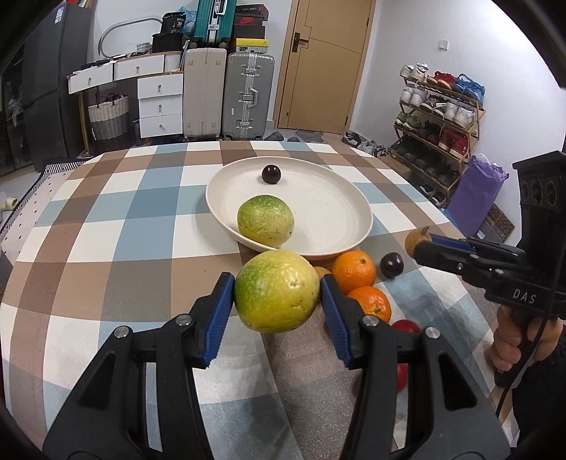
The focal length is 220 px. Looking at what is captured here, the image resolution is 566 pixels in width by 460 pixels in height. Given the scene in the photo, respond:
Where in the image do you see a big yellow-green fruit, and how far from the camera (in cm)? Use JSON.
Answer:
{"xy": [276, 291], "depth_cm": 10.6}

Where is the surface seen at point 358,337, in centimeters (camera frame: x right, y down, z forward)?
(3.1, 4.3, 7.0)

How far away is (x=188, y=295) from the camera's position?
184 millimetres

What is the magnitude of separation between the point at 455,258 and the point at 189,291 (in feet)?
0.77

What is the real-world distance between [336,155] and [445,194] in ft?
4.58

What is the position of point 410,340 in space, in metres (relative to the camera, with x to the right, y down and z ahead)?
(0.053, 0.047, 0.065)

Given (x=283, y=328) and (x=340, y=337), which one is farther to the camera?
(x=283, y=328)

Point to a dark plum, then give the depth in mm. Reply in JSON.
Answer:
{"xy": [271, 174], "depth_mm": 338}

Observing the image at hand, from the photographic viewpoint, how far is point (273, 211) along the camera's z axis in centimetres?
21.9

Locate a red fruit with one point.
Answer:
[406, 327]

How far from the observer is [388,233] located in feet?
1.00

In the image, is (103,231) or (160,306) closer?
(160,306)

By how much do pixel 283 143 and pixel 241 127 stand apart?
1355mm

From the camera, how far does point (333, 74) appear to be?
81.14 inches

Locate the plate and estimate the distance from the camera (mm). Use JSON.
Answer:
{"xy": [357, 209], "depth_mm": 306}

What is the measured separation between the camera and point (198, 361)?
6.2 cm

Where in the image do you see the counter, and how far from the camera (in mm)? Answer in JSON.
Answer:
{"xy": [105, 219], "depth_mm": 235}

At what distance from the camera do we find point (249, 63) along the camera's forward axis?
1.34m

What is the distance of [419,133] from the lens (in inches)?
56.48

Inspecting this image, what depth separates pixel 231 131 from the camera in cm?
170.4

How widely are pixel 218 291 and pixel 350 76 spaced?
2.85m

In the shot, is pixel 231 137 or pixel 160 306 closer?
pixel 160 306
